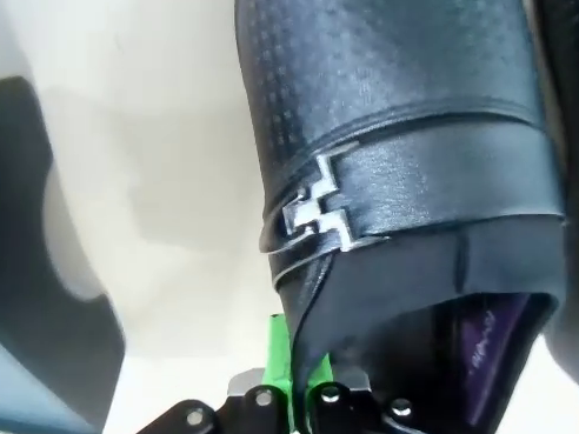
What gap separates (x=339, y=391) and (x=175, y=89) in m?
0.129

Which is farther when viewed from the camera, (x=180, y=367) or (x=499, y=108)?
(x=180, y=367)

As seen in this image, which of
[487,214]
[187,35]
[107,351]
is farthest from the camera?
[107,351]

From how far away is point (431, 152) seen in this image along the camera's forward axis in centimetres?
8.7

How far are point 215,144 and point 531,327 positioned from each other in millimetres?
138

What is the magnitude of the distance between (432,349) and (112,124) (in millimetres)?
155

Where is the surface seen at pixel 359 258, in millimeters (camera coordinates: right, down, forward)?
(15, 9, 91)

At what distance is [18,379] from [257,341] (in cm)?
13.0

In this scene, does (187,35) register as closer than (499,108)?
No

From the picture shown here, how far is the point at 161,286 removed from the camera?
8.42 inches

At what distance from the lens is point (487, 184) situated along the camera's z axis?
84 mm

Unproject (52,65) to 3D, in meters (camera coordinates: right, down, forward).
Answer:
(-0.102, -0.067, 0.157)

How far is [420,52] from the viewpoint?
90 mm

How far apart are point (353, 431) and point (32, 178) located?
0.525 ft

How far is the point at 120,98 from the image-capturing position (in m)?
0.166

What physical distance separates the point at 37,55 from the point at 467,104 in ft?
0.557

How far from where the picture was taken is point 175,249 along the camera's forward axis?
0.667ft

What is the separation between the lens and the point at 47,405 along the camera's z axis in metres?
0.166

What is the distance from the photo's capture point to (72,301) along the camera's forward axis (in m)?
0.185

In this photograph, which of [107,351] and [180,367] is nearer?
[107,351]

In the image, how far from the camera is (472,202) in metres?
0.084

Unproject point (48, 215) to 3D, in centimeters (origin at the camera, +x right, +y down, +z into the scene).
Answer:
(-11.2, -0.2, 17.7)

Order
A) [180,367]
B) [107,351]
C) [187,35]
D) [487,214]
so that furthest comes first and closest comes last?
[180,367]
[107,351]
[187,35]
[487,214]
